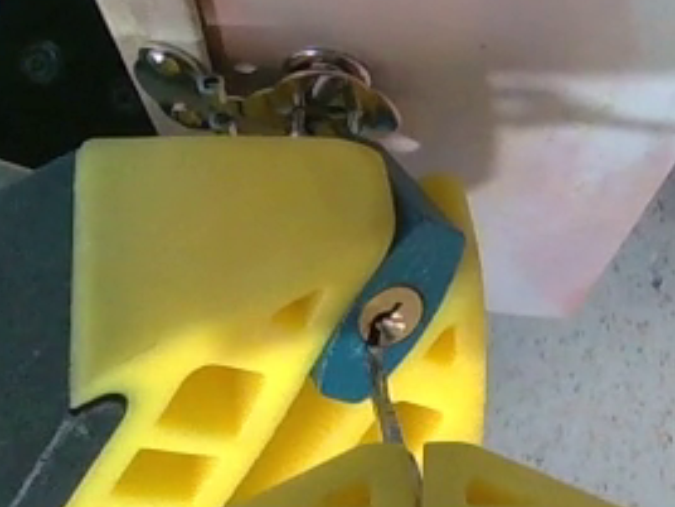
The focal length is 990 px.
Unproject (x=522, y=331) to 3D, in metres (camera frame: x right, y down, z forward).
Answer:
(0.072, 0.030, 0.385)

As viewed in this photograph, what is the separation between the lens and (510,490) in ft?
0.273

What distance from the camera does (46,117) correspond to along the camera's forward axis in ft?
0.618

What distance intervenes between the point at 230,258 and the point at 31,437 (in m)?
0.029

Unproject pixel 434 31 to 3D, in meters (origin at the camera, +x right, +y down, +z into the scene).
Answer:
(0.012, -0.027, 0.117)

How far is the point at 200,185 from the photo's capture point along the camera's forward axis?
4.45 inches

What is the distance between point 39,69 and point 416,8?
0.100 metres

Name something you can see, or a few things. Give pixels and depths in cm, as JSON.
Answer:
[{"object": "key", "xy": [386, 404], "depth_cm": 11.9}, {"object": "clasp", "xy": [265, 97], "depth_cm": 12.6}, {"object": "padlock", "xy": [391, 321], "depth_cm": 11.4}]

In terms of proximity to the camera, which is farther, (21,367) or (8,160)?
(8,160)

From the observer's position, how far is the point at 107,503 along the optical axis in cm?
11.5

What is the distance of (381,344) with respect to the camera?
4.56 inches

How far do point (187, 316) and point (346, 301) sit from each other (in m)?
0.017

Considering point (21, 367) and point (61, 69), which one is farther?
point (61, 69)

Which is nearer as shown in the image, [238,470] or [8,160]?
[238,470]

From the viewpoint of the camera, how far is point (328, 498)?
0.084m

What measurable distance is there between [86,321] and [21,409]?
0.017 meters

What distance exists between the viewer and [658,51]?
116mm

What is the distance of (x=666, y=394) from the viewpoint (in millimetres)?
268
